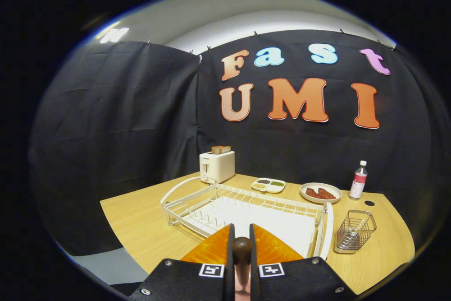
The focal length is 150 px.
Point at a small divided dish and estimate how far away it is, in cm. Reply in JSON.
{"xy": [268, 185], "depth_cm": 65.2}
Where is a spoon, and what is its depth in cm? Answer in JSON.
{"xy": [242, 249], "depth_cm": 9.1}
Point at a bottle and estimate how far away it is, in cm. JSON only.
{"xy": [358, 179], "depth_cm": 45.9}
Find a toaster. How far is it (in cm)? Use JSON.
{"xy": [217, 165], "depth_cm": 64.9}
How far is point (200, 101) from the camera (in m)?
1.051
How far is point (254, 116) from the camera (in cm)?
84.0
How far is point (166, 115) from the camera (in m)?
0.922
